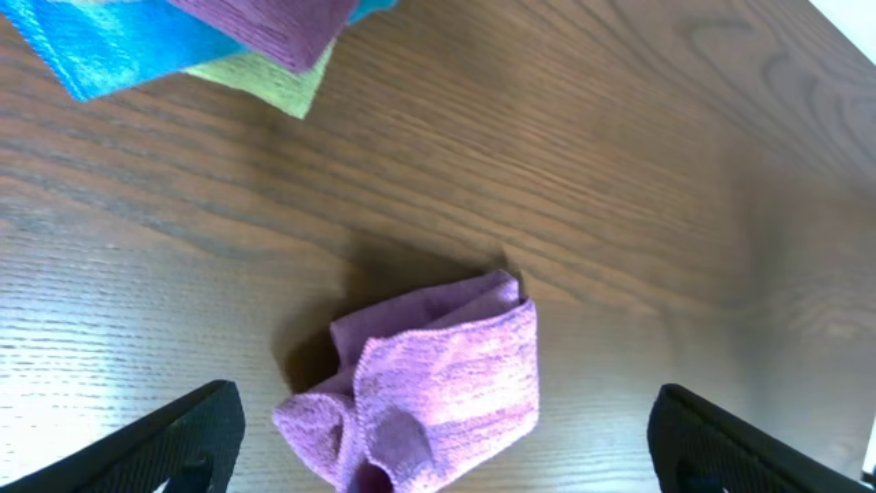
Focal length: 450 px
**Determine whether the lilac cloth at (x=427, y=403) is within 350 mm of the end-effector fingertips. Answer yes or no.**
yes

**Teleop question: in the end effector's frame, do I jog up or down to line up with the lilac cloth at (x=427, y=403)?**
down

